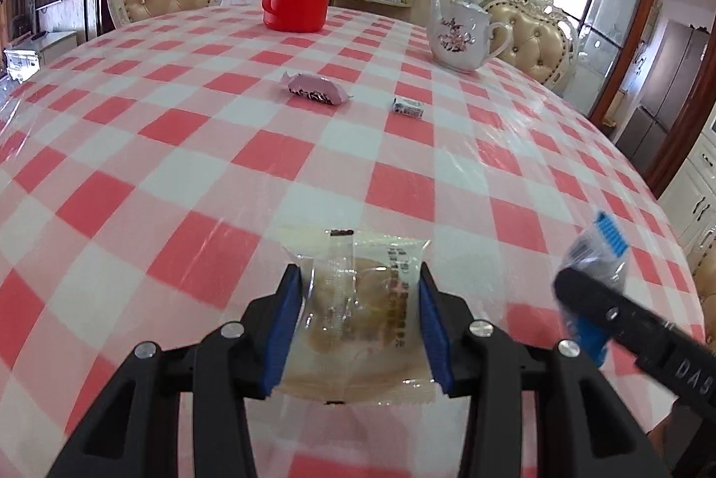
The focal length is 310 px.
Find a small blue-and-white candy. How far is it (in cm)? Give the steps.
Position in the image: (409, 106)
Endpoints: (392, 103), (423, 111)
Span in the image = √((423 - 392)² + (111 - 103)²) = 32 px
True span ≈ 3.8 cm
Depth = focal length · true span / span in the image = 310 · 3.8 / 32 = 36.8 cm
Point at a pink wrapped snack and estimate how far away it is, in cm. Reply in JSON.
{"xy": [315, 92], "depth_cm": 32.6}
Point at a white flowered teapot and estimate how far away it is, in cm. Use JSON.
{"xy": [464, 38], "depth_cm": 50.6}
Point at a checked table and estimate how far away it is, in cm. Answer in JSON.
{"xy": [211, 149], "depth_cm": 23.5}
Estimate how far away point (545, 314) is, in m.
0.178
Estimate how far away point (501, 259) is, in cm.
21.1
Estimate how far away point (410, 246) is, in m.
0.122
